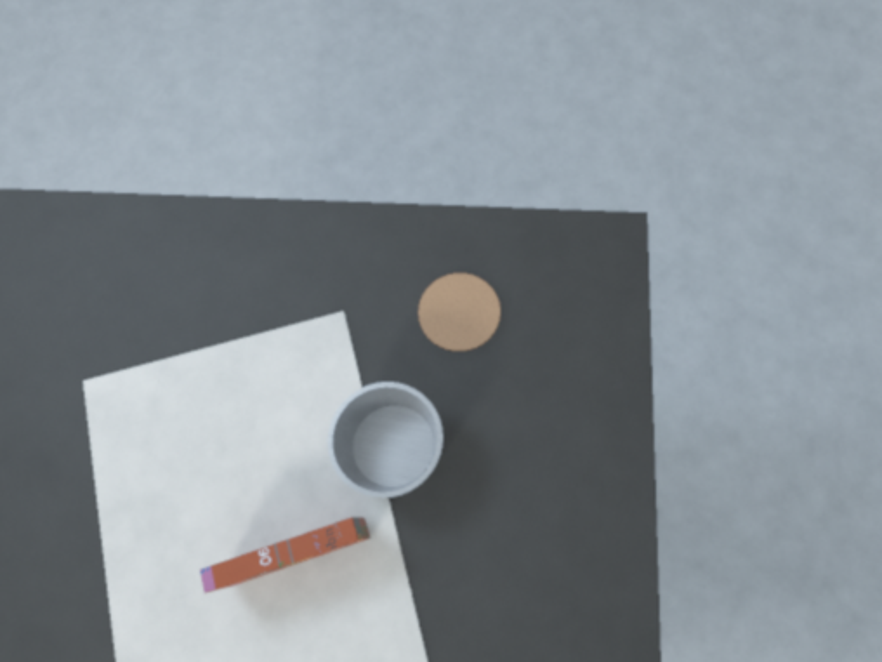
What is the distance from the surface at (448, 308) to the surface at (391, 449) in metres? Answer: 0.163
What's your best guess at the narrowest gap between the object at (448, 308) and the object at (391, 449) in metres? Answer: 0.070
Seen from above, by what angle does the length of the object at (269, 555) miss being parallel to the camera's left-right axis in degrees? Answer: 18
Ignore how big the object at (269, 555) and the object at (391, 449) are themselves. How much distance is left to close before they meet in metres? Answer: 0.022
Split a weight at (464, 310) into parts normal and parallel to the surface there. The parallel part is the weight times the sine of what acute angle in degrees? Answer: 0
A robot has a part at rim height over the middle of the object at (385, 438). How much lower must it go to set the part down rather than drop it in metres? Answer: 0.053
